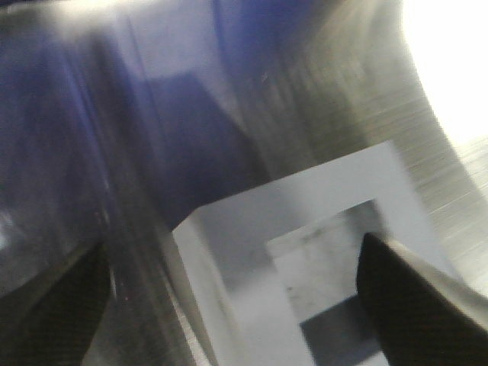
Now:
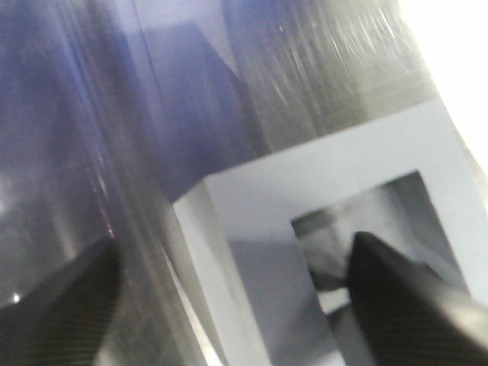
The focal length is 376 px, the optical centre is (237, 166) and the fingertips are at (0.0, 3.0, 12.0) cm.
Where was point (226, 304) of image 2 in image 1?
[215, 316]
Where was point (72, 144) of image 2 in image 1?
[80, 181]
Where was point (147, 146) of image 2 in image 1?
[149, 181]
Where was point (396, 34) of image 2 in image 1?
[368, 77]
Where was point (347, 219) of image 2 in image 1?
[315, 242]
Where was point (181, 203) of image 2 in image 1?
[179, 229]
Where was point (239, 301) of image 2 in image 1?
[223, 311]
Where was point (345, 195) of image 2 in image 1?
[315, 220]
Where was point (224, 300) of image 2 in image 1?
[213, 312]
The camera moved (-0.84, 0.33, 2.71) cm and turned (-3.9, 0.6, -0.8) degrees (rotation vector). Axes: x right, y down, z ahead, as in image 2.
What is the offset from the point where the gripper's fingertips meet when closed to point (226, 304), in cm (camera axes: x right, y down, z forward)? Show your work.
Match in image 1: (215, 316)
Lens distortion: small
With the camera's turn undone = (215, 316) rotated by (3.9, -0.6, 0.8) degrees = (210, 287)
Shift in y = 287 − 304 = -17 px
Pixels from centre = 287 − 166 = 121 px
Depth = (focal length × move down − pixels from centre × move ahead) / shift = (376 × 0.33 − 121 × 2.71) / (-17) = (124.08 − 327.91) / (-17) = -203.83 / (-17) = 12.0 cm
Right of the camera = (x − centre x) × depth / focal length = (226 − 237) × 12.0 / 376 = -0.4 cm
Down from the camera = (y − centre y) × depth / focal length = (304 − 166) × 12.0 / 376 = 4.4 cm
Offset = (right, down, depth) − fingertips = (-0.4, 4.4, 12.0) − (0.0, 3.0, 12.0) = (-0.4, 1.4, 0.0) cm
Is that point where the fingertips would close? maybe
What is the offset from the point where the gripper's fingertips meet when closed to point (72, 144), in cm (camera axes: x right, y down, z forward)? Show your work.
Match in image 1: (80, 181)
Lens distortion: small
With the camera's turn undone = (80, 181) rotated by (3.9, -0.6, 0.8) degrees = (75, 153)
Shift in y = 153 − 144 = 9 px, too small to triangulate
Depth by eye ≈ 18.1 cm
Right of the camera = (x − centre x) × depth / focal length = (72 − 237) × 18.1 / 376 = -7.9 cm
Down from the camera = (y − centre y) × depth / focal length = (144 − 166) × 18.1 / 376 = -1.1 cm
Offset = (right, down, depth) − fingertips = (-7.9, -1.1, 18.1) − (0.0, 3.0, 12.0) = (-7.9, -4.1, 6.1) cm
Is that point where the fingertips would close? no
